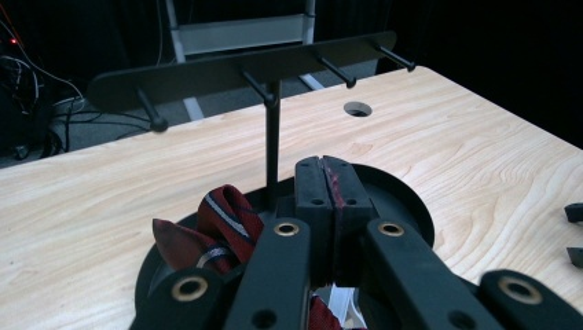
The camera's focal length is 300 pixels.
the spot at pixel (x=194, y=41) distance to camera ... 153.1cm
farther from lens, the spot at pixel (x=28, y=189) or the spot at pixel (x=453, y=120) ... the spot at pixel (x=453, y=120)
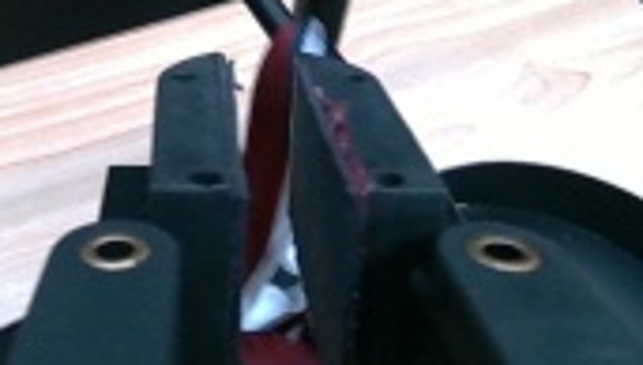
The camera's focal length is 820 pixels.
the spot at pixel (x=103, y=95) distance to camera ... 34.2cm
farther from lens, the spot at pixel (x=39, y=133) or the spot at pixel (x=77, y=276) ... the spot at pixel (x=39, y=133)
